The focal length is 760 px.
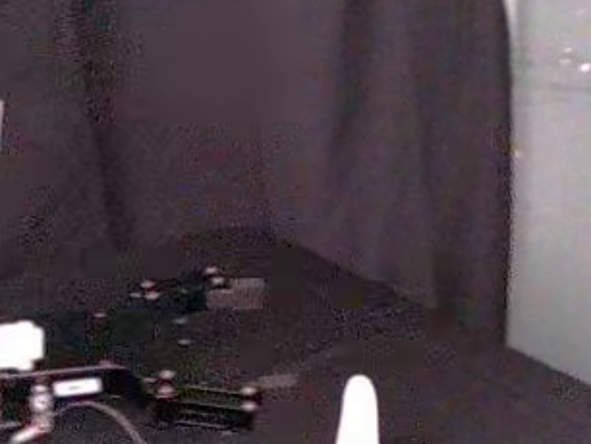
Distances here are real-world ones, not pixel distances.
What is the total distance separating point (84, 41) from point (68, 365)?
493mm

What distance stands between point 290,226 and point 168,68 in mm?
253

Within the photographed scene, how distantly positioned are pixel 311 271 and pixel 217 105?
9.05 inches

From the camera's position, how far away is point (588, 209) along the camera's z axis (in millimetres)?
888

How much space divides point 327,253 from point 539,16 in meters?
0.387

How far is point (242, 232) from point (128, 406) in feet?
1.310

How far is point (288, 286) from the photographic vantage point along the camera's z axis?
2.536 ft

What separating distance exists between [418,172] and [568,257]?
211 millimetres

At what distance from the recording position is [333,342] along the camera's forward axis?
65.0 centimetres

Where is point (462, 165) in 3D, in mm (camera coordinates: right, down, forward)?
(207, -70, 940)

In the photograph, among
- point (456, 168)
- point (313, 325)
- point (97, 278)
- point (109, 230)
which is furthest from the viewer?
point (456, 168)

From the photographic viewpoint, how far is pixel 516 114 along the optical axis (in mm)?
943

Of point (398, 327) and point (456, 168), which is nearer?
point (398, 327)

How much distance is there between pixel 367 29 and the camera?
898 millimetres

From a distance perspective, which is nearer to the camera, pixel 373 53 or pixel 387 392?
pixel 387 392

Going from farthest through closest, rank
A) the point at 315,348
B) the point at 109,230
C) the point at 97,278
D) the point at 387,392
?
the point at 109,230 → the point at 97,278 → the point at 315,348 → the point at 387,392

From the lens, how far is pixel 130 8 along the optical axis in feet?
2.651

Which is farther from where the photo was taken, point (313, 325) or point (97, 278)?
point (97, 278)

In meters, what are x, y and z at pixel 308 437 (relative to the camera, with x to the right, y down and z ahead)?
(0.009, 0.148, 0.521)

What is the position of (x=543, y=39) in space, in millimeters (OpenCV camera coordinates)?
(290, -213, 884)

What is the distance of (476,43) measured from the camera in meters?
0.891

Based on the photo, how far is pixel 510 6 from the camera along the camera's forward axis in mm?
897

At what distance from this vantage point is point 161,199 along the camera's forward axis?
904 mm
